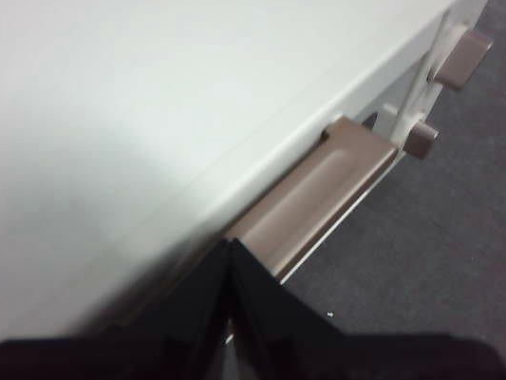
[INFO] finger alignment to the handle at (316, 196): Right 0.032 m and up 0.005 m
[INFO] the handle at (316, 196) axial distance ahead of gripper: 0.041 m
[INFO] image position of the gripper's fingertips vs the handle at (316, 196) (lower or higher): Lower
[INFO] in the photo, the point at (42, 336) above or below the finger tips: Below
